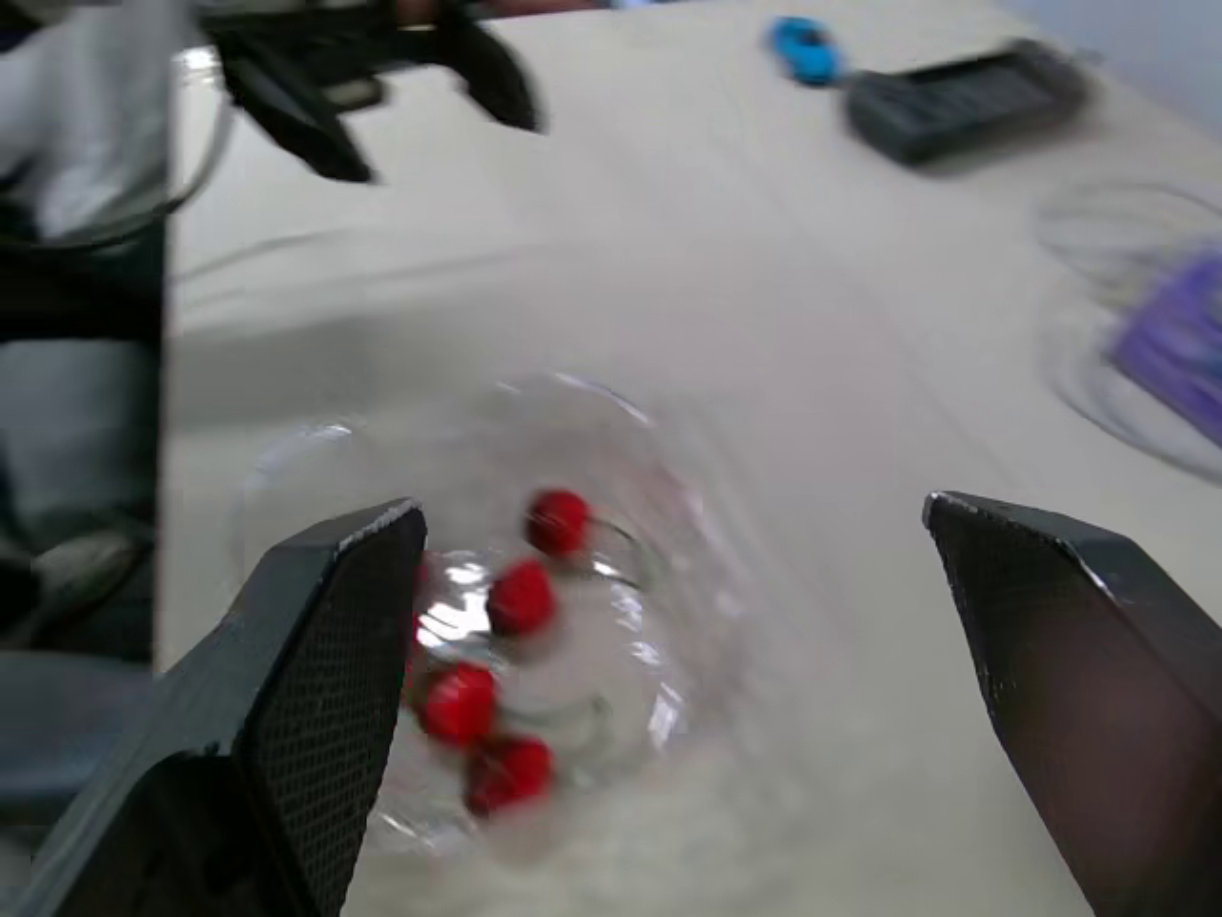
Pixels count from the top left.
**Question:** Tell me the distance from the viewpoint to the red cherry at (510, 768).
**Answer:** Seen from the camera, the red cherry at (510, 768) lies at a depth of 26.5 centimeters.

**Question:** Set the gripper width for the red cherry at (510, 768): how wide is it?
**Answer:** Edge to edge, the red cherry at (510, 768) spans 3.2 centimeters.

